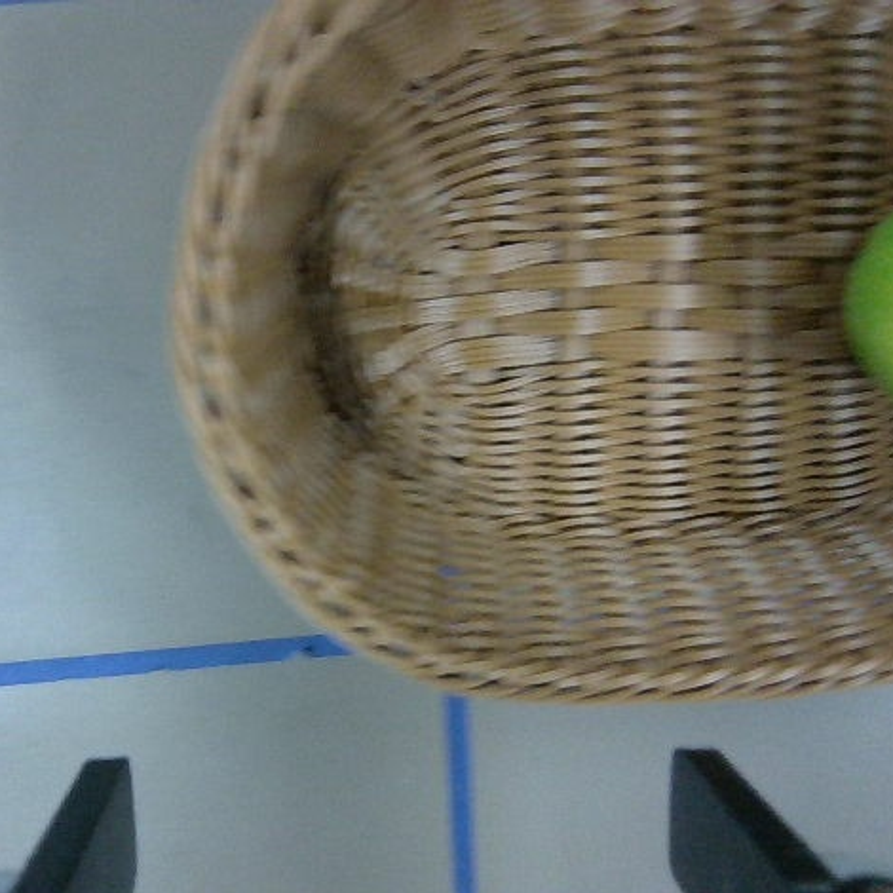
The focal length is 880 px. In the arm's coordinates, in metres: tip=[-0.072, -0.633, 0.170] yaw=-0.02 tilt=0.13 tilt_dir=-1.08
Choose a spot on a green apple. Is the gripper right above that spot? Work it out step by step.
Green apple: pixel (890, 285)
Going straight down, the gripper lands at: (345, 562)
Error right in the picture: about 0.170 m
Error up in the picture: about 0.078 m
Picture right, in the arm's axes = (cos(yaw), sin(yaw)) = (cos(-0.02), sin(-0.02)) = (1.000, -0.020)
Picture up, in the arm's axes = (-sin(yaw), cos(yaw)) = (0.020, 1.000)
Move = error right * picture right + error up * picture up = 0.170 * (1.000, -0.020) + 0.078 * (0.020, 1.000) = (0.172, 0.075) m
Target = tip + move = (-0.072, -0.633) + (0.172, 0.075) = (0.100, -0.558) m
Length of the move = sqrt(0.172^2 + 0.075^2) = 0.188 m
Lined up (within 0.02 m)? 0.188 >= 0.02, so no
